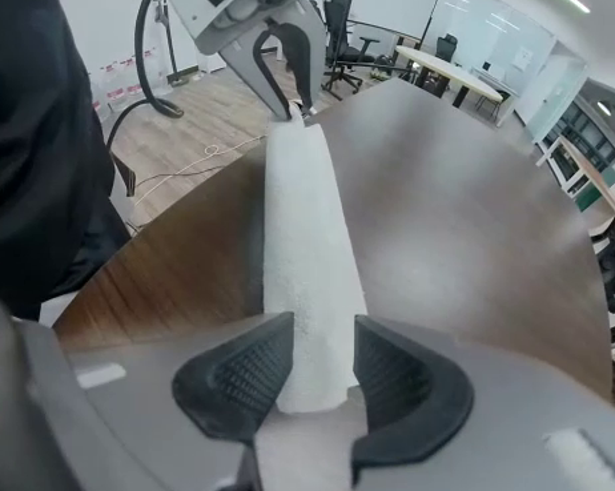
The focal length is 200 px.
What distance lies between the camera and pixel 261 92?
162 millimetres

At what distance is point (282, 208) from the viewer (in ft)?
0.505

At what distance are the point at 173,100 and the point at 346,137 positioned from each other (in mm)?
2395

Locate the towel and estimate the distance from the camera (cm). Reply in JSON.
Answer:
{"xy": [304, 240], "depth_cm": 13.9}

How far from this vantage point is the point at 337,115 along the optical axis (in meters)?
0.289

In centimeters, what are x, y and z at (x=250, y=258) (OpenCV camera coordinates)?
(-4.6, 1.1, 16.3)

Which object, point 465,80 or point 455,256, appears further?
point 465,80

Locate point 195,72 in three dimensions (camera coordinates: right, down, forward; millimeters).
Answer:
(-1608, -2267, 1953)

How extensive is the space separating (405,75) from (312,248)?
330.4 cm

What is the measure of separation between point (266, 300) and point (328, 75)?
111.79 inches

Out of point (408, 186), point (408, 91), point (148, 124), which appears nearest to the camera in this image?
point (408, 186)

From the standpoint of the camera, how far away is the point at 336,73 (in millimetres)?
1854

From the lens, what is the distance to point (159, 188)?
1.085 meters

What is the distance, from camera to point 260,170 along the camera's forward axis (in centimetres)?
20.9

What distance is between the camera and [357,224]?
0.191 m

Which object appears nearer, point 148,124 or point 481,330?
point 481,330

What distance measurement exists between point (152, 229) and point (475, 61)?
537.9cm

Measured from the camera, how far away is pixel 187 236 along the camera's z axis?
16.6 centimetres
